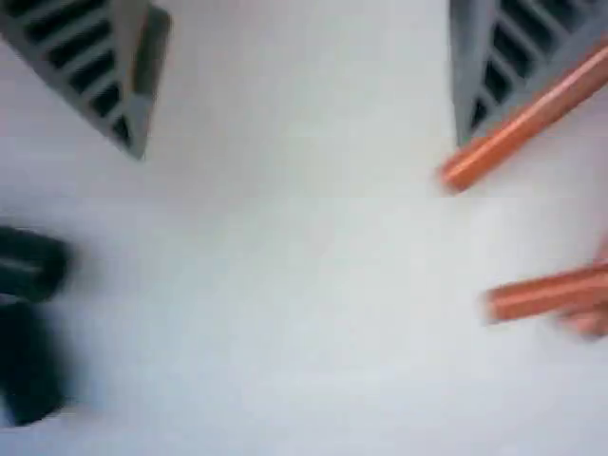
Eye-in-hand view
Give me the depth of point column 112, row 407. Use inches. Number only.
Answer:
8.0
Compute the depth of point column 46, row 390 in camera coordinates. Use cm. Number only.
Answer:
20.0
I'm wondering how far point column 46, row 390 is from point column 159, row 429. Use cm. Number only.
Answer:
5.5
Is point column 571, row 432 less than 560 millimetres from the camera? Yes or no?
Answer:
yes
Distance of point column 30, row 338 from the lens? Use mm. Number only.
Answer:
206
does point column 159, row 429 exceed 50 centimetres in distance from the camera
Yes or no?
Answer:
no
